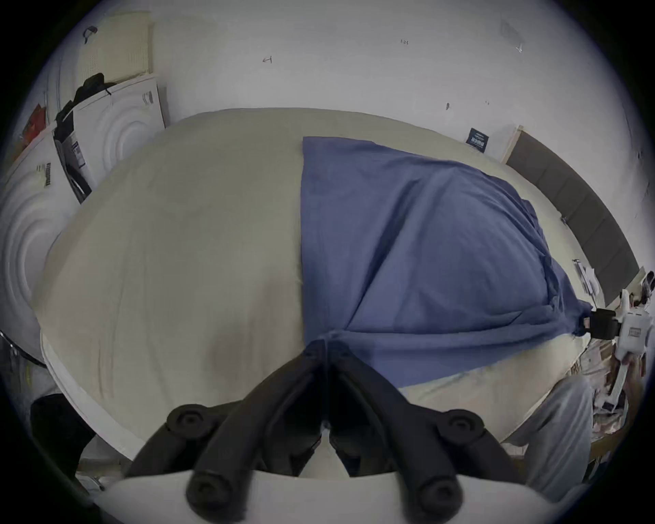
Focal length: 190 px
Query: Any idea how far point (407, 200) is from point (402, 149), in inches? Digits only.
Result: 10.4
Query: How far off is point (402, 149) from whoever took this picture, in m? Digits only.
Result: 0.421
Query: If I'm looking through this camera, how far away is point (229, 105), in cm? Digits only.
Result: 71.6
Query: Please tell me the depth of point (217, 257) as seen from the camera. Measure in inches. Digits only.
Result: 7.2
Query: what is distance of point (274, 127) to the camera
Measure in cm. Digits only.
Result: 44.9
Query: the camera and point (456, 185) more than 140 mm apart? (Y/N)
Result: Y
